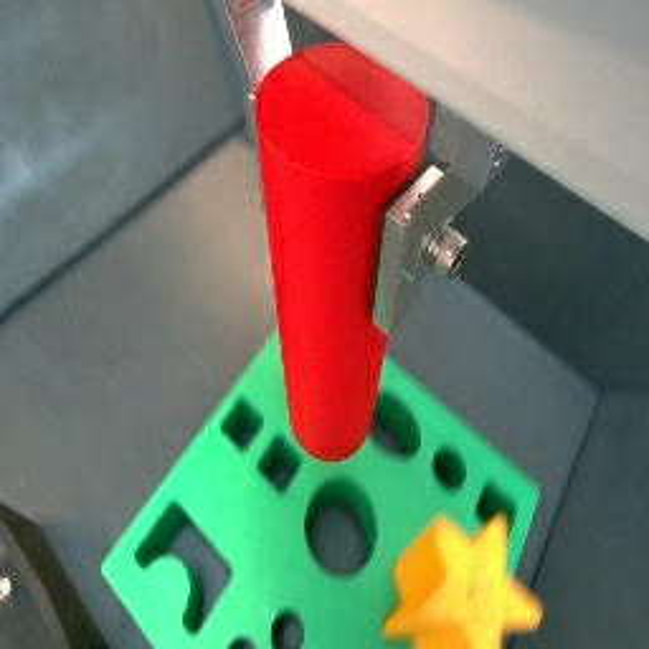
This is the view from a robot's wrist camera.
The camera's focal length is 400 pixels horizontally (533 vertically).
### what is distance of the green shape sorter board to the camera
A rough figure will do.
12in

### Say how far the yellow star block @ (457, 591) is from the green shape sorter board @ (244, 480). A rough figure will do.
7in

